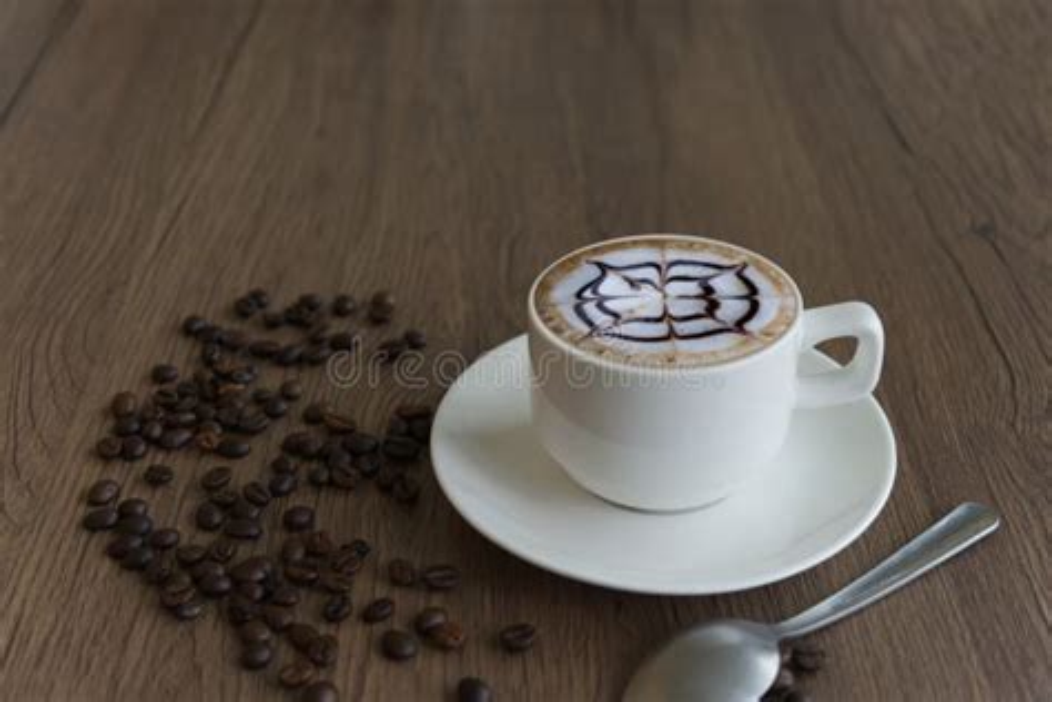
### How far from the white coffee cup seen at [689, 405] is the spoon handle seen at [899, 567] (centimeters)?
8.9 cm

### Tell me the distance from the camera to the spoon handle seen at [899, 567]. In centimeters, please.
61.1 cm

### camera to the coffee foam distance pls
In centimeters, please.
61.3 cm

### Which is nearest the camera out of the white saucer and the point at [999, 398]?
the white saucer

### How far away does the white coffee cup sit from the point where this was shot (centimeters)?
58.6 cm

